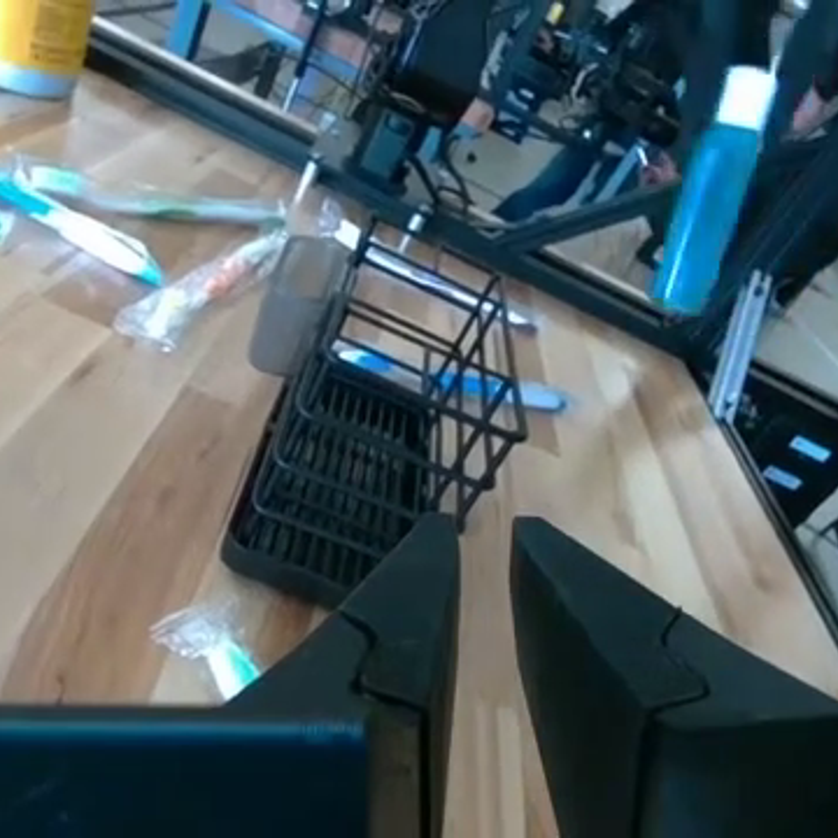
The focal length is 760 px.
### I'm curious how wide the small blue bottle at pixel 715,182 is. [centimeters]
2.3

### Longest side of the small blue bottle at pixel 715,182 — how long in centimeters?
9.2

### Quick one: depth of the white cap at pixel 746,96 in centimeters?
27.5

